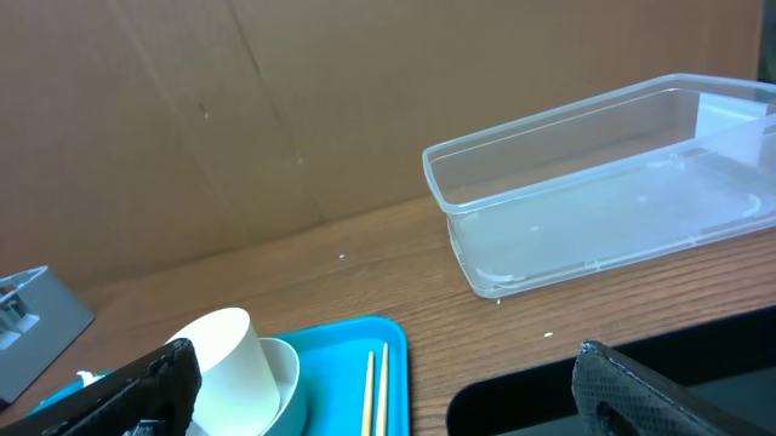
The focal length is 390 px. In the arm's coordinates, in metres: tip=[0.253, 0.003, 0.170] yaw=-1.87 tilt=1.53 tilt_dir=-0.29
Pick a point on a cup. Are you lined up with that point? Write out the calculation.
Cup: at (238, 397)
Spot straight below the gripper: below the image
Gap right in the image ≈ -0.150 m
Gap up in the image ≈ 0.119 m
Image right, in the arm's axes = (cos(yaw), sin(yaw)) = (cos(-1.87), sin(-1.87)) = (-0.295, -0.956)
Image up, in the arm's axes = (-sin(yaw), cos(yaw)) = (0.956, -0.295)
Move = gap right × image right + gap up × image up = -0.150 × (-0.295, -0.956) + 0.119 × (0.956, -0.295) = (0.158, 0.108) m
New position = tip + move = (0.253, 0.003) + (0.158, 0.108) = (0.411, 0.111) m
Length of the move = √(0.158² + 0.108²) = 0.191 m
Lined up (within 0.02 m)? 0.191 ≥ 0.02, so no
